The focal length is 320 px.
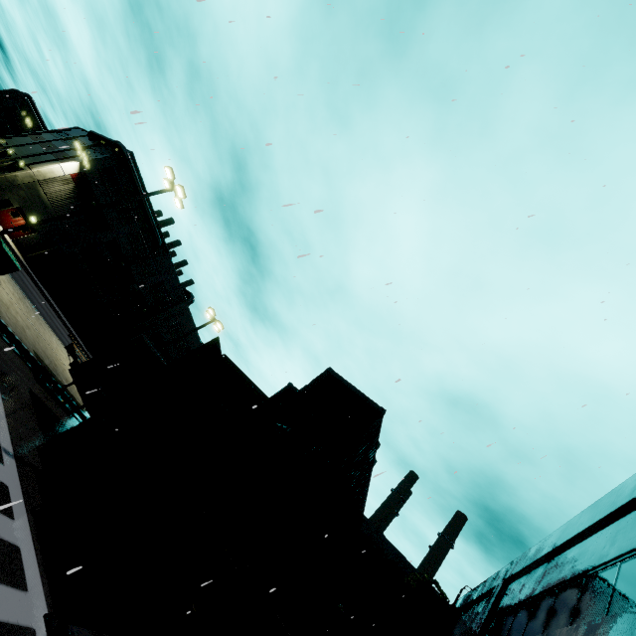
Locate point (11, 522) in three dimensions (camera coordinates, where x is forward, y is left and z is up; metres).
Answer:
(5.73, 5.53, -3.68)

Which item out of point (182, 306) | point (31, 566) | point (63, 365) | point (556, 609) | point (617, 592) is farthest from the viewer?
point (182, 306)

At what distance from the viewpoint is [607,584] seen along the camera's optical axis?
7.20 metres

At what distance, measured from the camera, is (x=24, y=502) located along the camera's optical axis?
653 cm

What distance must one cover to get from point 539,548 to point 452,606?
11.8 m

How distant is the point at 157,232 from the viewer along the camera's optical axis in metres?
42.6

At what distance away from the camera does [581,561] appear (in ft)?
28.3

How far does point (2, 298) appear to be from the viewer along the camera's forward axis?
14.1 m

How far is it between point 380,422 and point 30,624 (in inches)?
339

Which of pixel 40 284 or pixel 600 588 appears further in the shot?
pixel 40 284

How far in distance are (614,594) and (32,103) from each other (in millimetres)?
116492

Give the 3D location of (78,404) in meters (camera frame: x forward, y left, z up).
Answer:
(15.88, 11.98, -4.34)

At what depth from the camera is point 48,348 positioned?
17.4m

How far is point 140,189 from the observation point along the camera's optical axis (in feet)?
127

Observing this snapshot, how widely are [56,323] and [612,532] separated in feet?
131

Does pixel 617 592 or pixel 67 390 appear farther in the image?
pixel 67 390

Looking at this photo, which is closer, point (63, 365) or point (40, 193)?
point (63, 365)

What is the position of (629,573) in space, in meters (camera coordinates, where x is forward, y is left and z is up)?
(6.73, -6.59, -5.42)

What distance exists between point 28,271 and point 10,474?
35444mm

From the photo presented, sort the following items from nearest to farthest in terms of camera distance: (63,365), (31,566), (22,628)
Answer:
(22,628)
(31,566)
(63,365)

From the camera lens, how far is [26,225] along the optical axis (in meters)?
15.5

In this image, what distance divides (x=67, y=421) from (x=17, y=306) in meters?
7.43

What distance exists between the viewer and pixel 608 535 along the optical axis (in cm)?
819
